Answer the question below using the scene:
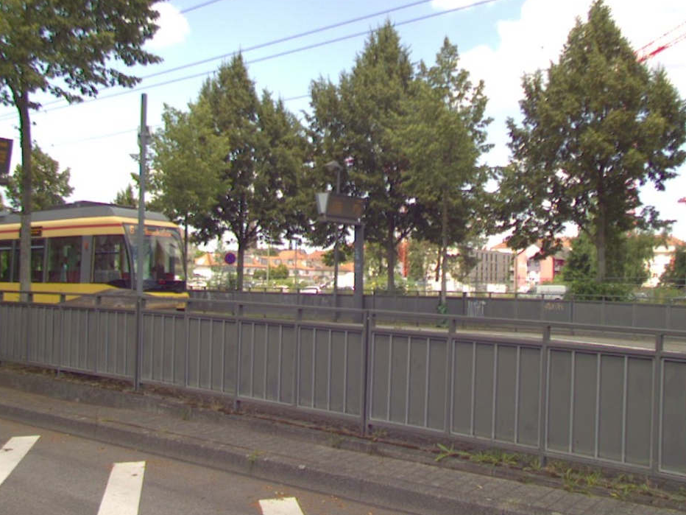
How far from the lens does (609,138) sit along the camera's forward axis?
26215 mm

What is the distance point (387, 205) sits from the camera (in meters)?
32.1

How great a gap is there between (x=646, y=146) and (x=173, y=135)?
1668 centimetres

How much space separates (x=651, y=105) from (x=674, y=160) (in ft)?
8.16

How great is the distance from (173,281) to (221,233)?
21.5m

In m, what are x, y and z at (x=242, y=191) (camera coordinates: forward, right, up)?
(38.10, -5.24, 3.34)

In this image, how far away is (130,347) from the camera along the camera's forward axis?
24.2 ft

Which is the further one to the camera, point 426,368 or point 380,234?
point 380,234

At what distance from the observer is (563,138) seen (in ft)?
89.2

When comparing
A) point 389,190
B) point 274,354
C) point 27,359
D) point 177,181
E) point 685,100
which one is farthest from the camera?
point 389,190

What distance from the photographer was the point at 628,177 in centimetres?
2981

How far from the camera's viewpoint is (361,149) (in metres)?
32.0

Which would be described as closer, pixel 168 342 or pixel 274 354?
pixel 274 354

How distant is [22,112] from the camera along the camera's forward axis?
959 cm

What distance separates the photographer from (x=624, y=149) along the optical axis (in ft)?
90.5

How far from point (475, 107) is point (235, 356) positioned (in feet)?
44.4

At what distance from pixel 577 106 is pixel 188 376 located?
2298 centimetres

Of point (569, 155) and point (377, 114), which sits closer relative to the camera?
point (569, 155)

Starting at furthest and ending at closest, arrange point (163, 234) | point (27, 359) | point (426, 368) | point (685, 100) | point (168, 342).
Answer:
point (685, 100) > point (163, 234) > point (27, 359) > point (168, 342) > point (426, 368)

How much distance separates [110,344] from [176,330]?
41.6 inches

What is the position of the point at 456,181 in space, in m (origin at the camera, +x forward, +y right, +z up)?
(18.05, 2.77, 1.80)

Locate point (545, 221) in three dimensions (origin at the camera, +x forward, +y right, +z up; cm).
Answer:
(2906, 792, 136)

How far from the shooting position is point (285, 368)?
6103 mm
